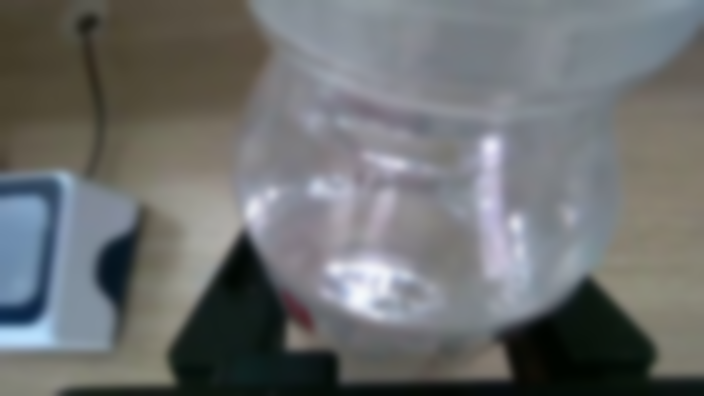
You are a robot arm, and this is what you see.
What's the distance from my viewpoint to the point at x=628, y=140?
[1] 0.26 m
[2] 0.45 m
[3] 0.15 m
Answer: 1
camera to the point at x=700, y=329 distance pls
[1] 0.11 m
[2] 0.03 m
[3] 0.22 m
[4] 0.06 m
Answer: 3
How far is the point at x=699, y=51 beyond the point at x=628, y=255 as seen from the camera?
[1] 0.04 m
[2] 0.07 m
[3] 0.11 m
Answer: 1
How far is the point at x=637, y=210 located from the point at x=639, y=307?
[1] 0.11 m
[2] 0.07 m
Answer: 2
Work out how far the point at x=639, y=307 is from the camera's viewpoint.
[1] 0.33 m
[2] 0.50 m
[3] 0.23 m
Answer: 3
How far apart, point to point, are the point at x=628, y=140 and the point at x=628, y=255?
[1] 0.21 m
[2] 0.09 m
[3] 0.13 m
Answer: 2
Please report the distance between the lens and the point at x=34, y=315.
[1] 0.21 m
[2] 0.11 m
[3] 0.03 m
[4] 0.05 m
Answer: 1
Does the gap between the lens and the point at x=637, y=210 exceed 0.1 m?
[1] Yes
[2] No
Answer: 1
